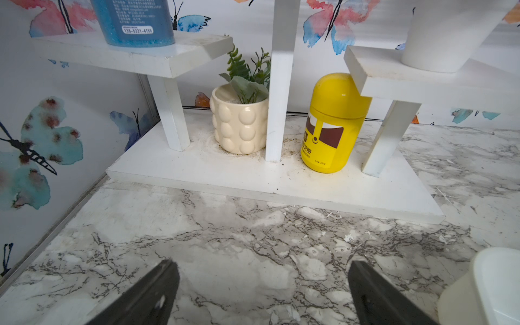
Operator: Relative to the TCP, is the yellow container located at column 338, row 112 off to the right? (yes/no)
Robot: yes
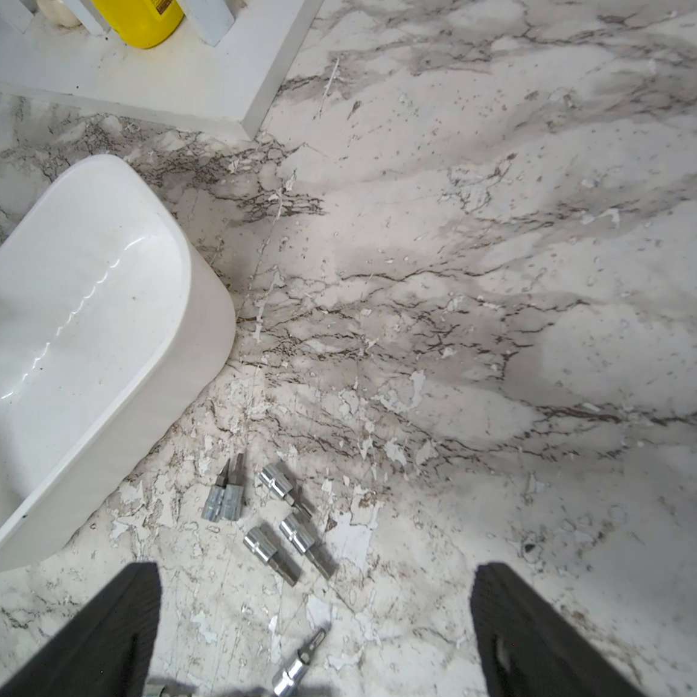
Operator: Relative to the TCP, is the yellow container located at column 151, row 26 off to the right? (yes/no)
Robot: no
